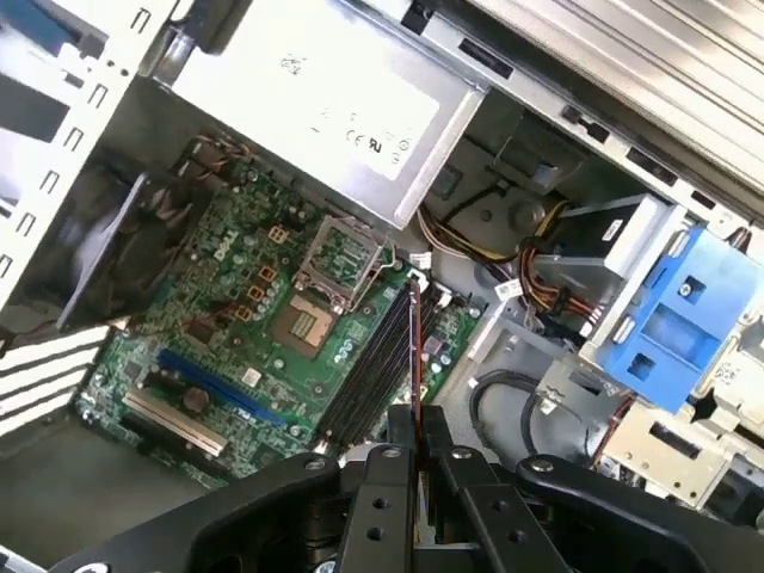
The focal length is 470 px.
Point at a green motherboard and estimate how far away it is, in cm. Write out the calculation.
Pixel: (266, 340)
Edge pixels: (167, 464), (321, 209)
Size in the image = sqrt((321 - 167)**2 + (464 - 209)**2) = 298 px
True size ~ 24.2 cm
Depth = focal length * true size / size in the image = 470 * 24.2 / 298 = 38.2 cm
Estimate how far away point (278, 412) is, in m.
0.381
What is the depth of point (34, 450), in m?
0.326
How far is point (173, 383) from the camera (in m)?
0.374
